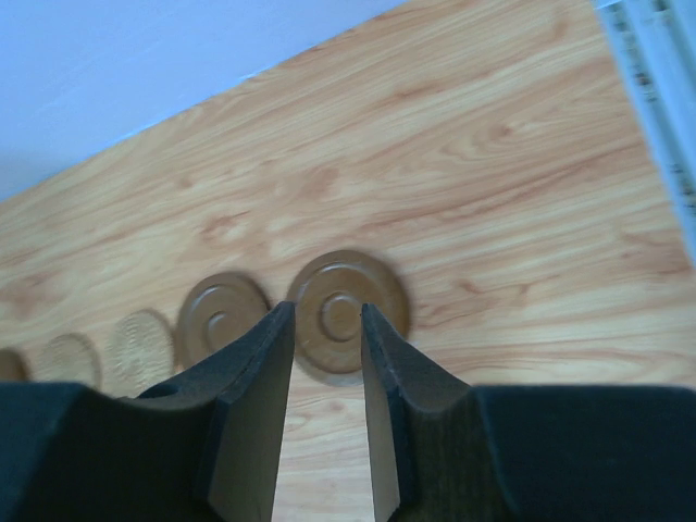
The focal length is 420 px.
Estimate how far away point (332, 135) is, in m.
0.386
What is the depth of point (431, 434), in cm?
4.6
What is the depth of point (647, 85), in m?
0.303
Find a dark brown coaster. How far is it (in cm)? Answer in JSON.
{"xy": [342, 280], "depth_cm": 34.8}
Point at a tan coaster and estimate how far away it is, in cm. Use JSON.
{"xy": [138, 356], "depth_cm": 42.9}
